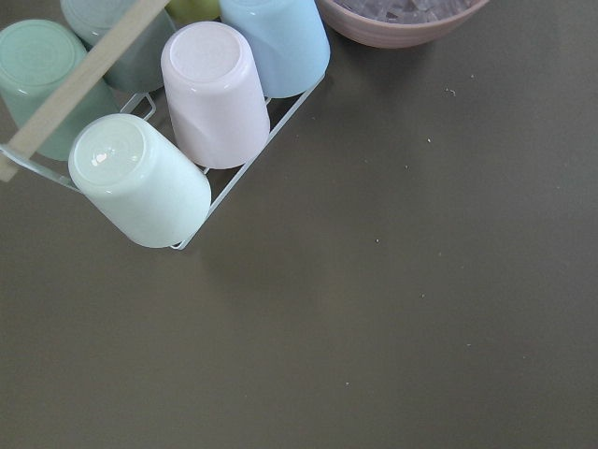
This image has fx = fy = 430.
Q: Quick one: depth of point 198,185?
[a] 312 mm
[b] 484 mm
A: a
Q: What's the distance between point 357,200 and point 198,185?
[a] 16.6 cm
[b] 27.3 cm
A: a
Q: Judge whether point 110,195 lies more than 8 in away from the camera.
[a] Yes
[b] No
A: a
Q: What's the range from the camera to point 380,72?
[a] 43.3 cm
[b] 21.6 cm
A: a
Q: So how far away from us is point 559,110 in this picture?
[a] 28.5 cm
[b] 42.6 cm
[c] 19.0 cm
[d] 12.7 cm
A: b
